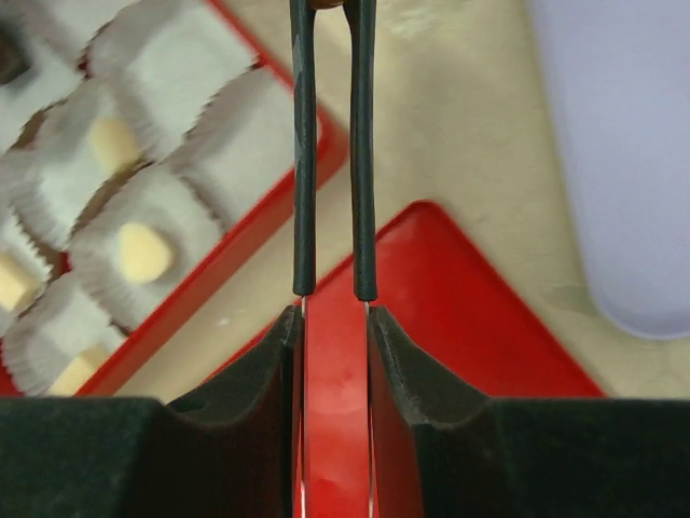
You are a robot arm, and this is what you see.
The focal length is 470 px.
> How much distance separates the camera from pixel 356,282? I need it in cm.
Roughly 12.9 cm.
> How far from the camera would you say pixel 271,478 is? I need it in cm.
It's 7.6 cm away.
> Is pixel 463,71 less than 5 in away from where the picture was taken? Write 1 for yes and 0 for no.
0
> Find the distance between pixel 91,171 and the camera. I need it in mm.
Around 269 mm.
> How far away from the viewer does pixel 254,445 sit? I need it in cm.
It's about 6.3 cm away.
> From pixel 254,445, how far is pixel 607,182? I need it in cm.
Around 22.9 cm, point to point.
